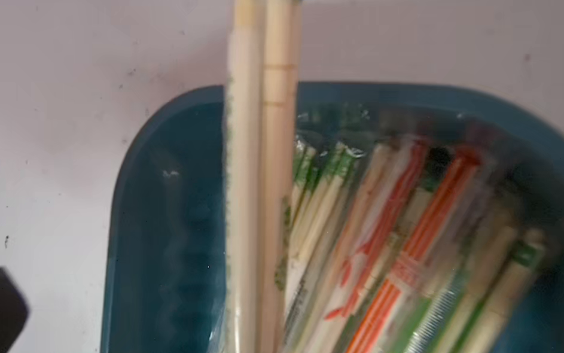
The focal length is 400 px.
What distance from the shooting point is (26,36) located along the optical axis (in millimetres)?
300

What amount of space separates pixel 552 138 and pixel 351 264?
0.08 meters

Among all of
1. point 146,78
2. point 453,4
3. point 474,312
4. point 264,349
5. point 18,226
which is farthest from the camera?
point 18,226

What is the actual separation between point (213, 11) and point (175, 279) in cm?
13.3

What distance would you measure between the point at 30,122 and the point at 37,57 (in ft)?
0.14

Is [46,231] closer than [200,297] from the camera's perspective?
No

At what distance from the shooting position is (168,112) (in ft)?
0.52

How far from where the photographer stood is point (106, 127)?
0.26m

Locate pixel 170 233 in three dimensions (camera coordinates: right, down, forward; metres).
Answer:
(-0.058, 0.028, 0.201)

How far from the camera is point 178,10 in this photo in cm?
23.3

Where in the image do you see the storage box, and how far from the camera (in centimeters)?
[150,258], 19.3 centimeters

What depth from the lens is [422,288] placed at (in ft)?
0.50

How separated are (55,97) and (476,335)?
289mm

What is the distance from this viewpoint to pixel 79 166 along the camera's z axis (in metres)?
0.27

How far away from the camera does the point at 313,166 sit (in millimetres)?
175

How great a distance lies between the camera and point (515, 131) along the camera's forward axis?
0.331ft

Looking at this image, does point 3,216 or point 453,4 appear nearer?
point 453,4

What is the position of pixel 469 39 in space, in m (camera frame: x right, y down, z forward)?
(0.069, -0.047, 0.166)
